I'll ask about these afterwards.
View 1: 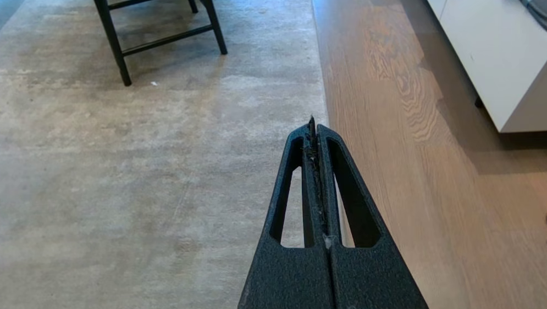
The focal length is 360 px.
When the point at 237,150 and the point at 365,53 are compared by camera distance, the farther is the point at 365,53.
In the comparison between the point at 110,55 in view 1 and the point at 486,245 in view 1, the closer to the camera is the point at 486,245 in view 1.
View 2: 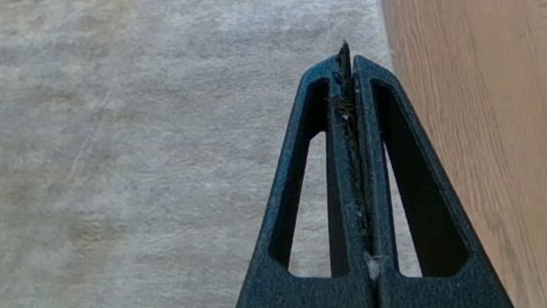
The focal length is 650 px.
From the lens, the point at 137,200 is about 0.895m away.
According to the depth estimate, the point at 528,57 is 1.006m from the camera.
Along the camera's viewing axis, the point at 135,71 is 1.030m out.
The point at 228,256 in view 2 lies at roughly 0.839m from the camera.
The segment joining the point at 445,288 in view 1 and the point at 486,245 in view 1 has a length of 0.179m.
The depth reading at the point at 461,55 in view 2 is 1.017m.
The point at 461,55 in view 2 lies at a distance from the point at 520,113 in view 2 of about 0.141m.
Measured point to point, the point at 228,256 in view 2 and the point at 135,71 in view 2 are 0.366m apart.
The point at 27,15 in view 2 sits 1.119m from the camera.
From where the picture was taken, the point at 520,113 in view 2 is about 0.943m away.
